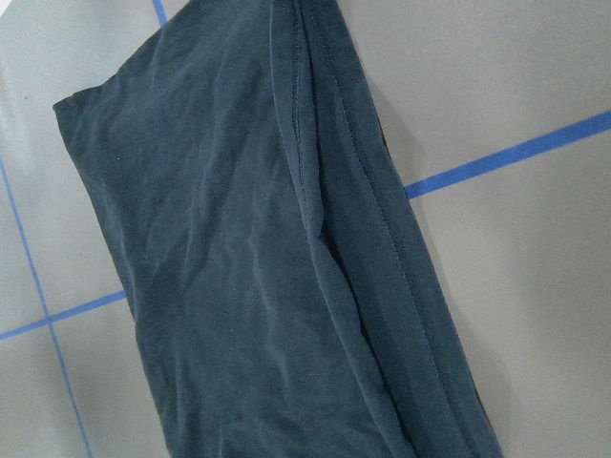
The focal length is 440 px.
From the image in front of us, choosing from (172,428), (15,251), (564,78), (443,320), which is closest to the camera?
(564,78)

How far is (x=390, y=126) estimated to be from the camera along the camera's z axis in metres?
0.311

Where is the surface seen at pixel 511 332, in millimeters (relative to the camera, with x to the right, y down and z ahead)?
(132, 68, 284)

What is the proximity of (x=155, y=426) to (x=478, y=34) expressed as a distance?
0.513m

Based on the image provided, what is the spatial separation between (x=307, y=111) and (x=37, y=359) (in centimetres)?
58.9

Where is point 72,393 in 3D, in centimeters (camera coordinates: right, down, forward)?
(-32.7, 23.1, 61.3)

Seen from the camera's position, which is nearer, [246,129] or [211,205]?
[246,129]

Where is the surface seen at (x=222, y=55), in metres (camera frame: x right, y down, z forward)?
(-0.071, -0.145, 0.373)

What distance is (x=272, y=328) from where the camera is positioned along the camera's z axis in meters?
0.390

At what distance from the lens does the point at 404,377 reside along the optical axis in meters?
0.322

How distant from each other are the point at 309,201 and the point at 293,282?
0.074m

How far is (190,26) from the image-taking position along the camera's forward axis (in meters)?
0.398

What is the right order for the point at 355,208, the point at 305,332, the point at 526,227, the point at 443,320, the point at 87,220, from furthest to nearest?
1. the point at 87,220
2. the point at 305,332
3. the point at 355,208
4. the point at 443,320
5. the point at 526,227

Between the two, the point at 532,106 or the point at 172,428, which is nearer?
the point at 532,106

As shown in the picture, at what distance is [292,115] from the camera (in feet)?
1.105

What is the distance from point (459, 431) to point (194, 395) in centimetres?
27.4

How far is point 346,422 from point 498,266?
0.178 m

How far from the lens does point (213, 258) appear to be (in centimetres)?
42.0

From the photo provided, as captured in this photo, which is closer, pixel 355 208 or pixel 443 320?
pixel 443 320

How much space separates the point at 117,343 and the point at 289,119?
0.367 metres

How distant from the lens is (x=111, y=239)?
0.494 metres

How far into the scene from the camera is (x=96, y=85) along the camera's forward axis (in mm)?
491

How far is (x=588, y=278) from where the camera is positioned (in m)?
0.257
